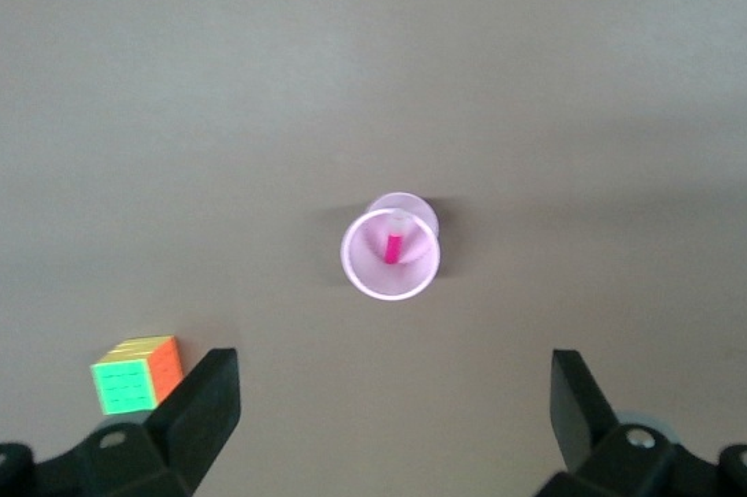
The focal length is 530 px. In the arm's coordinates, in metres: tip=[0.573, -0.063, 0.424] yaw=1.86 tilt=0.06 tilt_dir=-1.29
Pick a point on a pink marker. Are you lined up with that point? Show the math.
Pink marker: at (394, 245)
Spot straight below the gripper: (445, 204)
Offset right in the image ≈ -0.056 m
Offset up in the image ≈ -0.042 m
Image right, in the arm's axes = (cos(yaw), sin(yaw)) = (cos(1.86), sin(1.86)) = (-0.285, 0.958)
Image up, in the arm's axes = (-sin(yaw), cos(yaw)) = (-0.958, -0.285)
Move = offset right * image right + offset up * image up = -0.056 * (-0.285, 0.958) + (-0.042) * (-0.958, -0.285) = (0.056, -0.042) m
Target = tip + move = (0.573, -0.063) + (0.056, -0.042) = (0.629, -0.105) m
Length of the move = sqrt(0.056^2 + (-0.042)^2) = 0.070 m
Lined up (within 0.02 m)? 0.070 >= 0.02, so no
